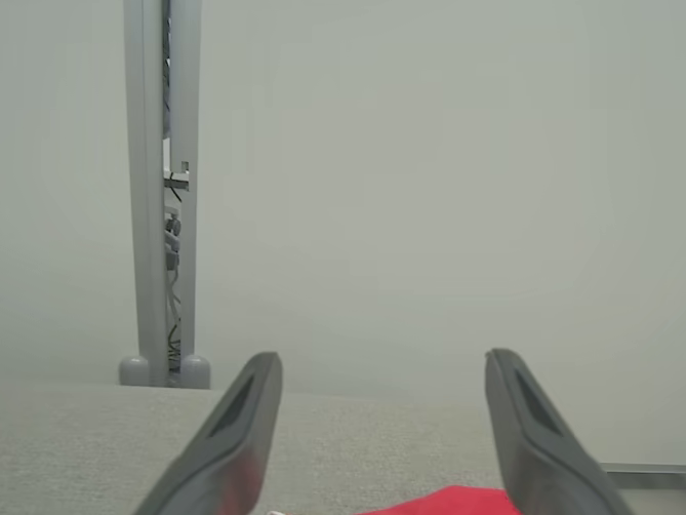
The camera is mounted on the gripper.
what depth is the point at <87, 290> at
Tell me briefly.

The distance from the camera to the point at <87, 290> is 66.4 cm.

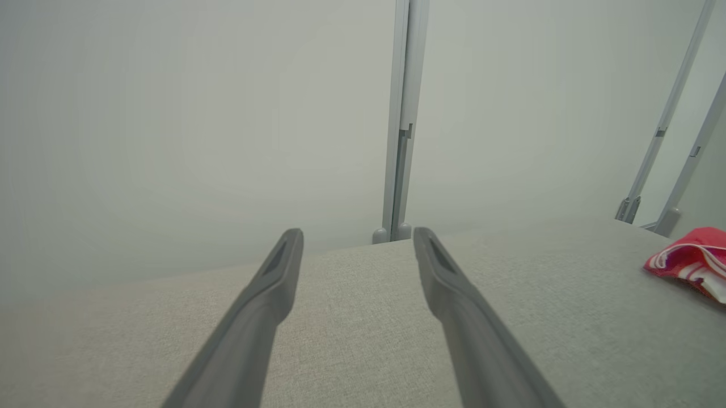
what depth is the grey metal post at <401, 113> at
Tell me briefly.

The distance from the camera to the grey metal post at <401, 113> is 64.3 cm.

